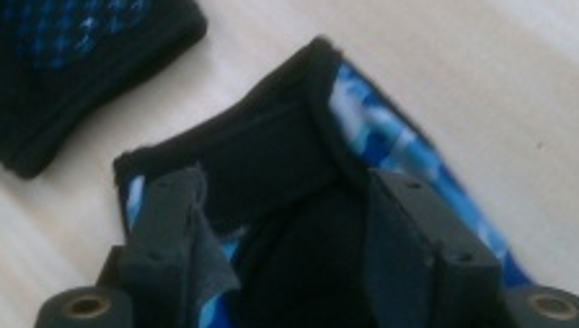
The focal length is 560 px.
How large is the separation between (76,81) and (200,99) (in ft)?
0.113

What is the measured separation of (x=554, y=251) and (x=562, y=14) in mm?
74

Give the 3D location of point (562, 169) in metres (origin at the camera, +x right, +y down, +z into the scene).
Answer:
(0.072, 0.002, 0.157)

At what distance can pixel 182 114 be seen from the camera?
156 mm

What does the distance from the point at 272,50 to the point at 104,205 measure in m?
0.066

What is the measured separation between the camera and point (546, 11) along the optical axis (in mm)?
176

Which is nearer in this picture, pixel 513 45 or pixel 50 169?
pixel 50 169

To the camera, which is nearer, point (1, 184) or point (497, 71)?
point (1, 184)

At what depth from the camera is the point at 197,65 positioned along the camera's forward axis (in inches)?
6.39

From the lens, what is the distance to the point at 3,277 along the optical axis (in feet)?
0.444

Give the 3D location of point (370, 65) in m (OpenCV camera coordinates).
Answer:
(0.023, -0.028, 0.166)

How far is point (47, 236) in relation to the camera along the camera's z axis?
0.140 metres

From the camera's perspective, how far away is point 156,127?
0.154m

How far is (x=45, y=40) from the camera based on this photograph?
0.506 feet

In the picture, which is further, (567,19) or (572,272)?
(567,19)

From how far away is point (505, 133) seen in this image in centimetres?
16.0

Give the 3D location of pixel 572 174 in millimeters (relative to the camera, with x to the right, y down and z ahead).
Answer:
(74, 3, 156)

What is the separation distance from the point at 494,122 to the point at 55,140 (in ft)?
0.393

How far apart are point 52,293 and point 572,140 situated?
0.143 meters

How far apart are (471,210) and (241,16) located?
86 millimetres

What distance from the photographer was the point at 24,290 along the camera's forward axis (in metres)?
0.135
